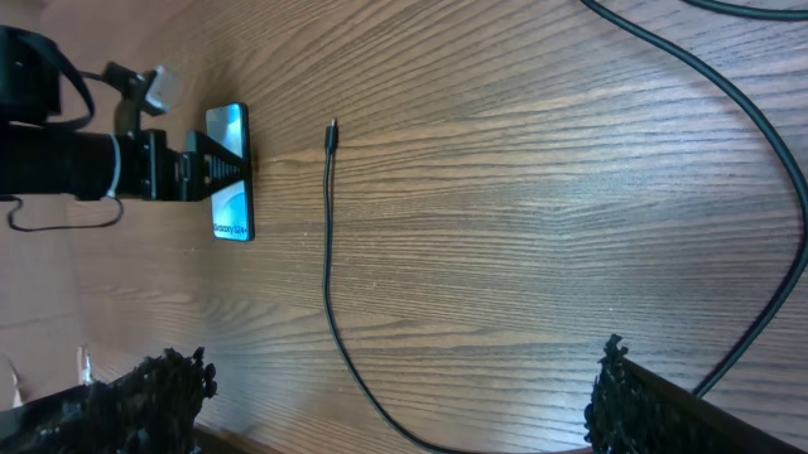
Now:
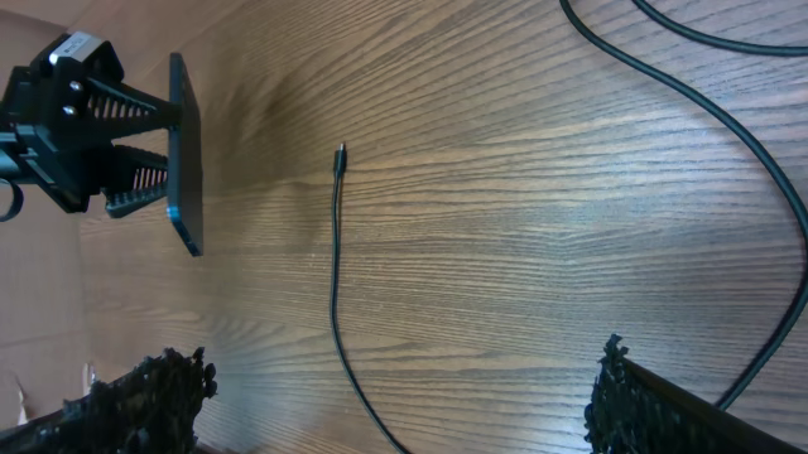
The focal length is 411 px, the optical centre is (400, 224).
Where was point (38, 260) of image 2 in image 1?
[27, 243]
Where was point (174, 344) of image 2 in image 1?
[168, 329]
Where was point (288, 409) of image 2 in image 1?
[282, 388]
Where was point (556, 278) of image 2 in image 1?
[550, 253]
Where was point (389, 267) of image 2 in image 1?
[382, 245]
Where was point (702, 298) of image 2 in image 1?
[697, 271]
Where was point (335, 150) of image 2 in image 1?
[326, 126]
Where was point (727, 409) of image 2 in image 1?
[720, 381]
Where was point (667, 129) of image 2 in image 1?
[665, 99]
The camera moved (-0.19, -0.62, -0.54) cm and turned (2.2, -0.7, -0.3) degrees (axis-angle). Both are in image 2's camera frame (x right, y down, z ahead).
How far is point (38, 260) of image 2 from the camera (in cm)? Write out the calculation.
In image 1: (27, 243)
Lens distortion: small
With the camera's turn undone = (27, 243) rotated by (-2.2, 0.7, 0.3) degrees = (35, 257)
Shift in x = 35 - 38 = -3 px, too small to triangulate
Estimated depth ≈ 79.6 cm
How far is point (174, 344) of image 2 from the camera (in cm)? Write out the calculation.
In image 1: (168, 329)
Lens distortion: small
With the camera's turn undone = (168, 329) rotated by (-2.2, 0.7, 0.3) degrees = (172, 344)
Shift in x = 172 - 174 = -2 px, too small to triangulate
Estimated depth ≈ 62.6 cm
